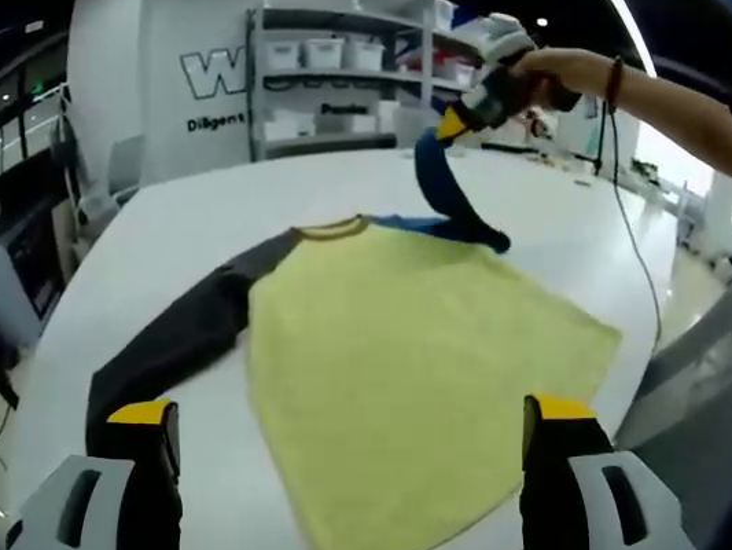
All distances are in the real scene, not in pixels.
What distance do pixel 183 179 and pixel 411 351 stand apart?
1004mm

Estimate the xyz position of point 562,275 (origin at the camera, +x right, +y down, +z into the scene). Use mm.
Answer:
(295, 2, 367)

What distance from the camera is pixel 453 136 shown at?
0.33m

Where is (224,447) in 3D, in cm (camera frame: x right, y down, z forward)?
(-9.8, 12.2, 16.2)

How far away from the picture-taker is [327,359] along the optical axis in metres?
0.24

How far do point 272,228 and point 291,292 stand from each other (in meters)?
0.19

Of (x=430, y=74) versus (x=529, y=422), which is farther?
(x=430, y=74)

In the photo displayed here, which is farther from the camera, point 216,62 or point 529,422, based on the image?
point 216,62

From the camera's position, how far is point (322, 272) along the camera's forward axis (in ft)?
1.15

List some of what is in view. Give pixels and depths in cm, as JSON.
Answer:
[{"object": "dark grey sleeve", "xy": [175, 338], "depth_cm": 23.4}, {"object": "white table", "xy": [209, 213], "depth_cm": 53.6}, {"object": "yellow shirt", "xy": [415, 380], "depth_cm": 22.3}]

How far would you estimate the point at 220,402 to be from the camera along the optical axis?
19.4 cm

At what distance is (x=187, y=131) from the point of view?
6.438 ft

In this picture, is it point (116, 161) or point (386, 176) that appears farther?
point (116, 161)

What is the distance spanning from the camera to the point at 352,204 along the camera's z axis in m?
0.57

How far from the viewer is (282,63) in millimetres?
1673

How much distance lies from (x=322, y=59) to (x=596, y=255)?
2.20m

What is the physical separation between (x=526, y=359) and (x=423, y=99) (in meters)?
2.69

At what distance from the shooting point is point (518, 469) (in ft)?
0.49
